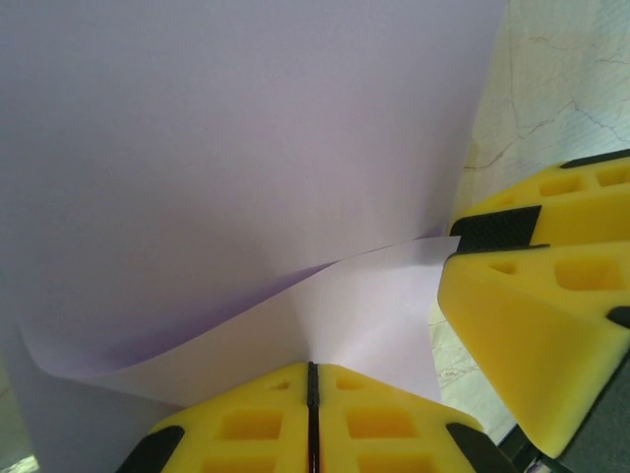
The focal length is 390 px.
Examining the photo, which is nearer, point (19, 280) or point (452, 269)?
point (19, 280)

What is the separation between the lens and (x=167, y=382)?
68 millimetres

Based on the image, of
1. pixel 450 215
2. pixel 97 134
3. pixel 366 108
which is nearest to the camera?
pixel 97 134

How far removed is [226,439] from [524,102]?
0.382 feet

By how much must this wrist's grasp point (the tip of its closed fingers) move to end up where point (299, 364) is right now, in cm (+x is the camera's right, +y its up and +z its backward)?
(-0.3, 0.7, 0.6)

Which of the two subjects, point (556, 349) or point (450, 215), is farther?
point (450, 215)

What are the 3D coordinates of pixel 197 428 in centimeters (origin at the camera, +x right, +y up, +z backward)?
(-1.8, -3.1, -6.3)

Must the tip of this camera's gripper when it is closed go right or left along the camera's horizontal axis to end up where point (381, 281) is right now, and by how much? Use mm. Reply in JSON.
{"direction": "right", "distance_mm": 18}

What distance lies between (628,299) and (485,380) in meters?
0.157

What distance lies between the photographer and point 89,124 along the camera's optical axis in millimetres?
46

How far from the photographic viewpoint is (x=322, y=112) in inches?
2.64

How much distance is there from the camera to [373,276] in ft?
0.313

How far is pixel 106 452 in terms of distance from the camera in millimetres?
66

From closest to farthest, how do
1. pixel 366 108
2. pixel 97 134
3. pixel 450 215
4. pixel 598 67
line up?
pixel 97 134, pixel 366 108, pixel 450 215, pixel 598 67

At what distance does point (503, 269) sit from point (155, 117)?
2.89 inches

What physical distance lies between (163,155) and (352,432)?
56 mm

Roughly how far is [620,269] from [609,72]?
119 millimetres

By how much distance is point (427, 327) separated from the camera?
126 mm

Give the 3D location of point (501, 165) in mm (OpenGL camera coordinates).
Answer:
(59, 22, -118)

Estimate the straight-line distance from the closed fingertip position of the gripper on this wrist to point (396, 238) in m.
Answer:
0.041

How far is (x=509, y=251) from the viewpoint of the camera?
8.4cm

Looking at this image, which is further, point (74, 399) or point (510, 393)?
point (510, 393)

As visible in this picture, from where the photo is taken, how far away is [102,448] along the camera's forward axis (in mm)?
65

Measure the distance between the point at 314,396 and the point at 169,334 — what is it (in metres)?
0.030

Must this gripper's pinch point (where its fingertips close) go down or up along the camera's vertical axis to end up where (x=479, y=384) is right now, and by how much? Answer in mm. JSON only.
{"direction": "down", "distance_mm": 40}

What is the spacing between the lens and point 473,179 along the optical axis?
0.110m

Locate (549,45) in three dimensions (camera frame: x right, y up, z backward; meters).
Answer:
(0.068, 0.055, -0.109)
